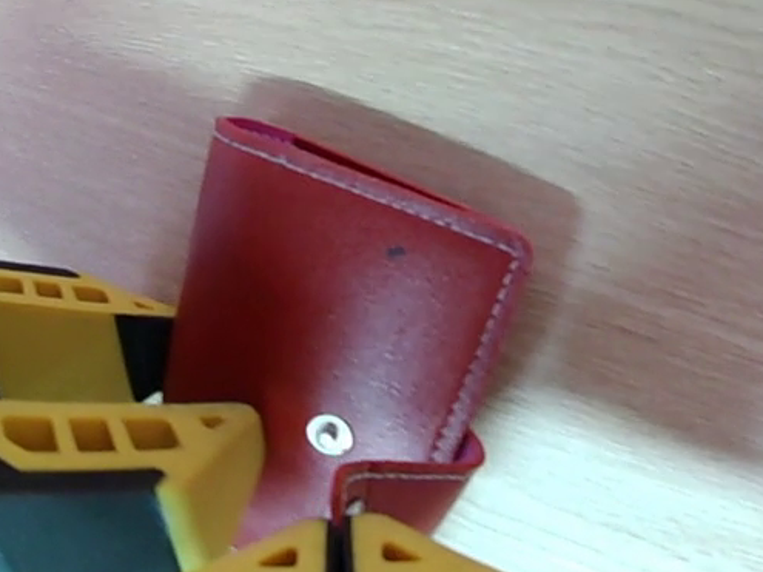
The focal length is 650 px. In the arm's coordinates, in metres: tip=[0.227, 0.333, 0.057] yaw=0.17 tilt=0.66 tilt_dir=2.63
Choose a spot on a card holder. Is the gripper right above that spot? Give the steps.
Card holder: at (347, 304)
Where the gripper would land: (411, 485)
Error right in the picture ≈ -0.018 m
Error up in the picture ≈ 0.030 m
Picture right, in the arm's axes = (cos(yaw), sin(yaw)) = (cos(0.17), sin(0.17)) = (0.986, 0.169)
Picture up, in the arm's axes = (-sin(yaw), cos(yaw)) = (-0.169, 0.986)
Move = error right * picture right + error up * picture up = -0.018 * (0.986, 0.169) + 0.030 * (-0.169, 0.986) = (-0.023, 0.027) m
Goal = tip + move = (0.227, 0.333) + (-0.023, 0.027) = (0.204, 0.360) m
Distance to move = sqrt((-0.023)^2 + 0.027^2) = 0.035 m
Lined up (within 0.02 m)? 0.035 >= 0.02, so no
